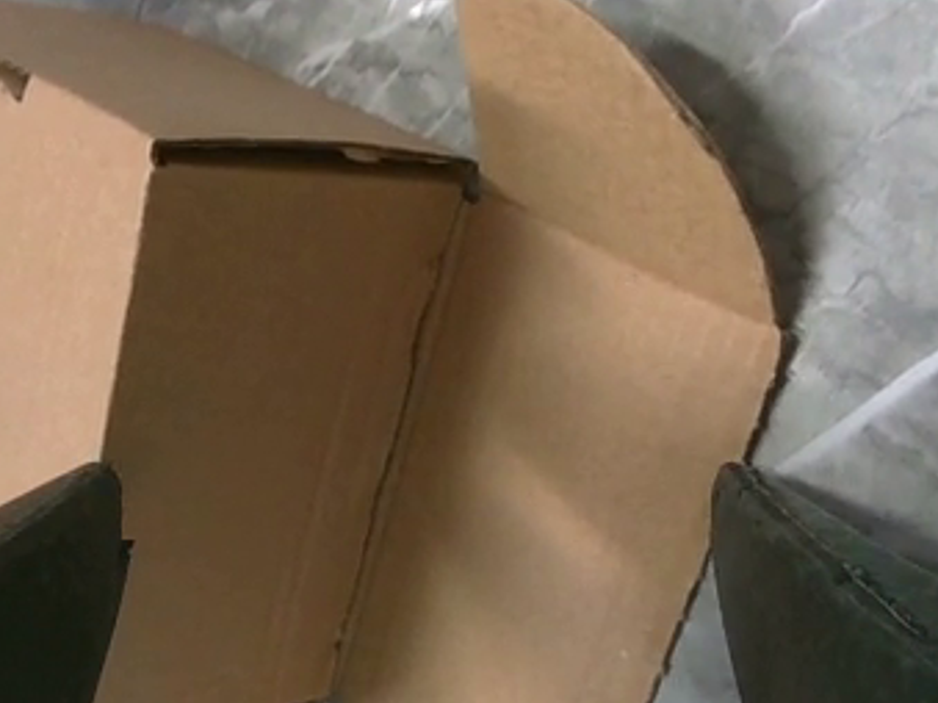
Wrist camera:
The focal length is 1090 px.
- end effector to the box near <416, 402> axial: 0.031 metres.
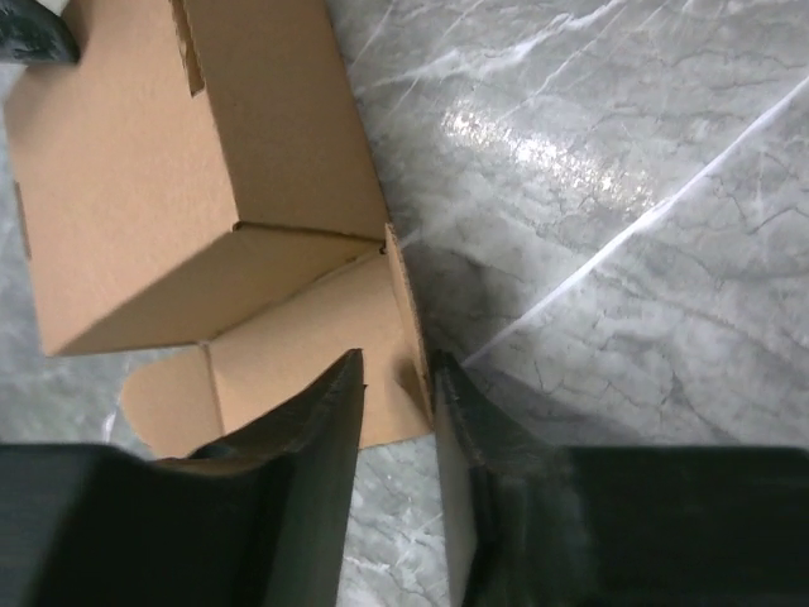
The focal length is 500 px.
- end effector to the box near <195, 176> axial: 0.017 metres.
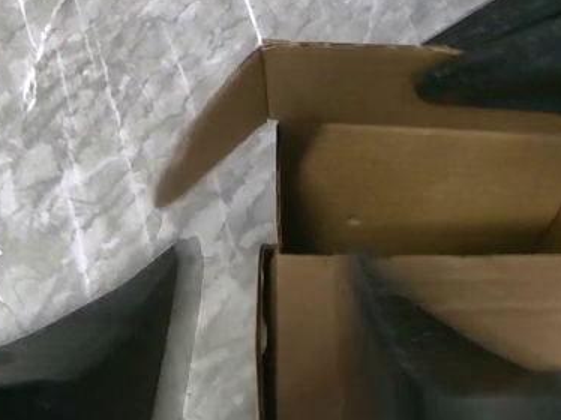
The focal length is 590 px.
- end effector to the box near <486, 206> axial: 0.036 metres.
